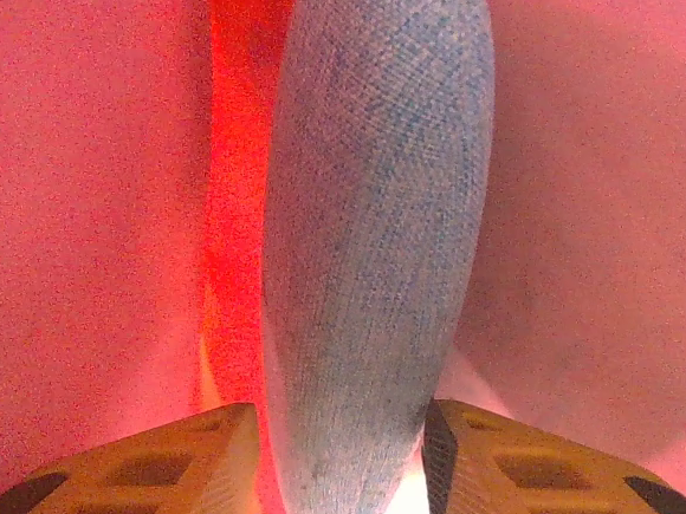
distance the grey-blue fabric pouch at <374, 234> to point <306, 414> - 3.8 cm
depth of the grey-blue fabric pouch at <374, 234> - 7.0 cm
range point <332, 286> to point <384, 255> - 1.0 cm
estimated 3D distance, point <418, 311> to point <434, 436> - 2.6 cm
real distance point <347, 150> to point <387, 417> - 4.9 cm
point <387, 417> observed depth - 8.6 cm
